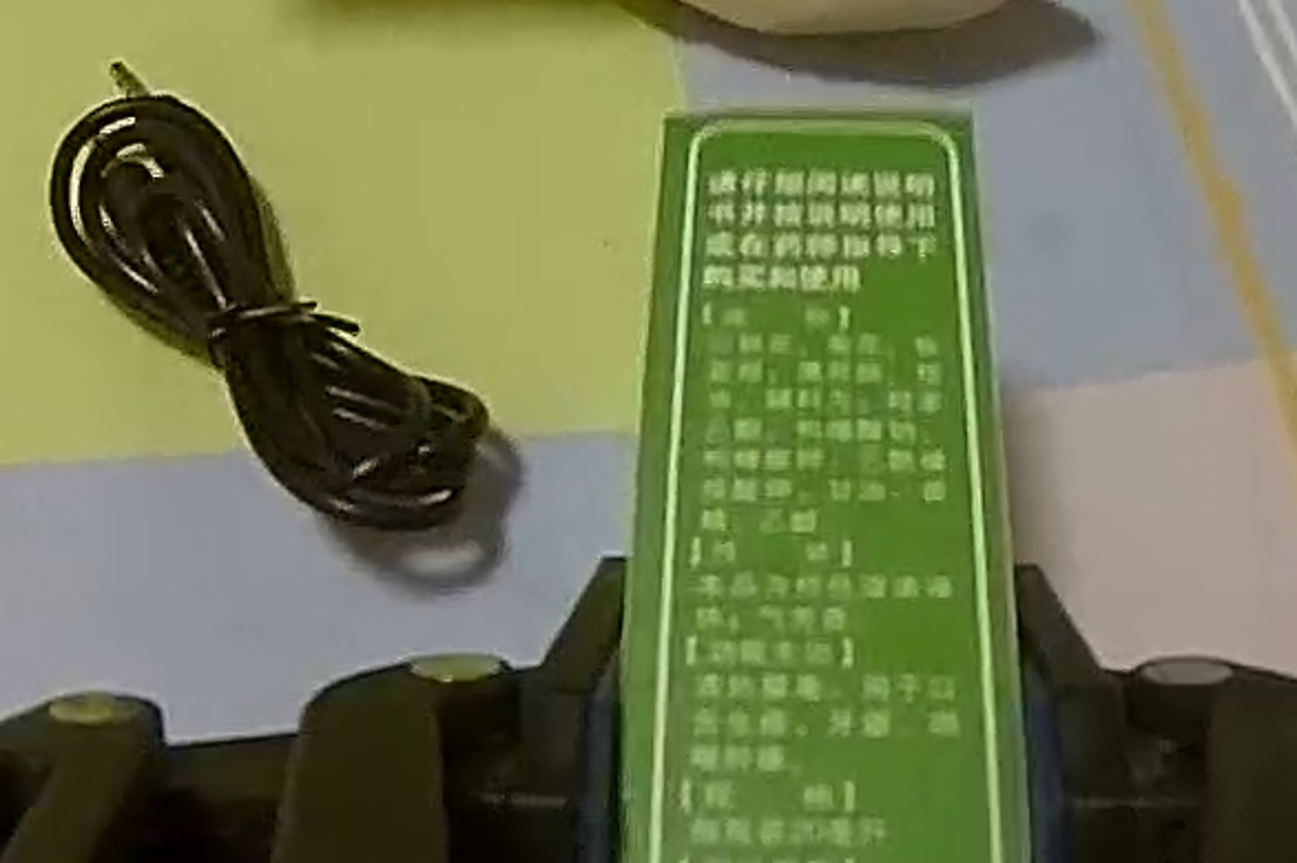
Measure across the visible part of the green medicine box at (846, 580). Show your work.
Real size ~ 3.0 cm
Edge pixels: (627, 580), (1014, 580)
Size in the image = 1014 - 627 = 387 px
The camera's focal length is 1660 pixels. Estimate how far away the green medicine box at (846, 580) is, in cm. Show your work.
Distance from the camera = focal length * real size / size in the image = 1660 * 3.0 / 387 = 12.9 cm
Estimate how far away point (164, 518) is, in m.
0.195
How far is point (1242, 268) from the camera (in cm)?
22.5
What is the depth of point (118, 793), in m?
0.083
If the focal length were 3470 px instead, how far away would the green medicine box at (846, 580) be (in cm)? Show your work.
Distance from the camera = focal length * real size / size in the image = 3470 * 3.0 / 387 = 26.9 cm
